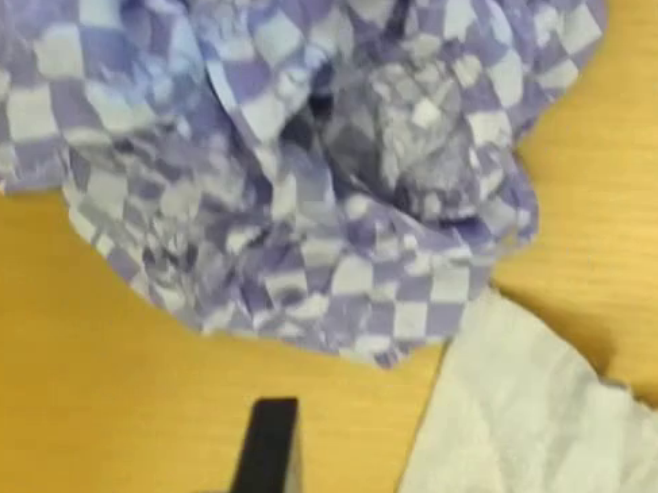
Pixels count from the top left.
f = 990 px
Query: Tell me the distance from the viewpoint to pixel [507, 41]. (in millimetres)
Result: Looks like 322 millimetres.
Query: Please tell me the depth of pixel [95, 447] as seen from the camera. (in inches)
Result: Its depth is about 18.5 inches.
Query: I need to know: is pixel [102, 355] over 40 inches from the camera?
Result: No
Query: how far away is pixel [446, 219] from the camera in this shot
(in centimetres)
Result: Approximately 36.2 centimetres.
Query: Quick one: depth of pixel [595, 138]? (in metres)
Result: About 0.392 metres.
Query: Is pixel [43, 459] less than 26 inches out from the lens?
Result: Yes
